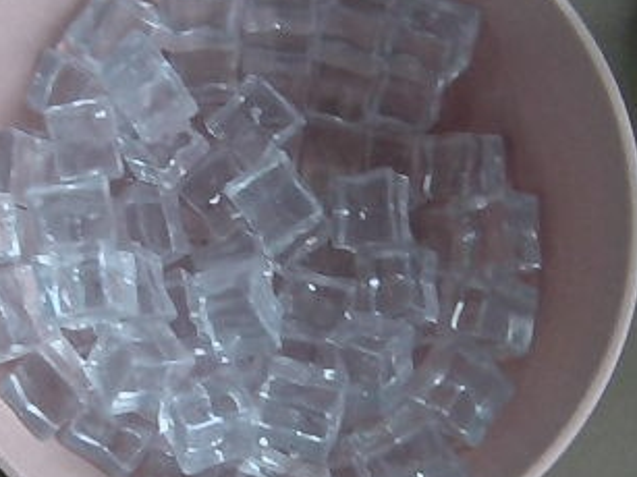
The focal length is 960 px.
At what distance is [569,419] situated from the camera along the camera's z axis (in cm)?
24.9

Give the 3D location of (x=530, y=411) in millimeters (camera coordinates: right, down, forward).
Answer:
(57, 47, 266)

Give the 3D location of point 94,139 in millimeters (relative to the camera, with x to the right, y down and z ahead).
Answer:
(-68, -30, 288)

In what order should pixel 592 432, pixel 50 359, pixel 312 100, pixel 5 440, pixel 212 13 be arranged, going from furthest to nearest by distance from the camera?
pixel 592 432, pixel 312 100, pixel 212 13, pixel 50 359, pixel 5 440

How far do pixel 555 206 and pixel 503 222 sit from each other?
16mm

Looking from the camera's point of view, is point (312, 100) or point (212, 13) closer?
point (212, 13)

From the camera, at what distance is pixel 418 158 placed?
0.312 m

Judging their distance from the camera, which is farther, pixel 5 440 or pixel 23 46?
pixel 23 46

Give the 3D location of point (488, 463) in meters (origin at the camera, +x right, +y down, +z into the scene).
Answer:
(0.046, 0.061, 0.263)

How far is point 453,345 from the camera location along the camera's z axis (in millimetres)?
292

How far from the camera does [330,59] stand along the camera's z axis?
12.04 inches

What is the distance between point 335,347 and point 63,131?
10.5 centimetres

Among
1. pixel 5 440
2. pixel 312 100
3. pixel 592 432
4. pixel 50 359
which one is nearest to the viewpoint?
pixel 5 440

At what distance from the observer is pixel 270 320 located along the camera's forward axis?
11.72 inches

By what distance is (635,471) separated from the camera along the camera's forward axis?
357mm

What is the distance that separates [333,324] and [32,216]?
9.8 centimetres

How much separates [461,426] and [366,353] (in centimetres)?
3.6

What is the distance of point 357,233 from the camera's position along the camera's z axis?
31.1 centimetres

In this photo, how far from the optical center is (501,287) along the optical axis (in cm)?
29.3

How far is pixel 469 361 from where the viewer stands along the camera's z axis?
288mm

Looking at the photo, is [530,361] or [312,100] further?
[312,100]

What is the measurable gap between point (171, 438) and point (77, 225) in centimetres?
7.0

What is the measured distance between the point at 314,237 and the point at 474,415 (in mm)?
76
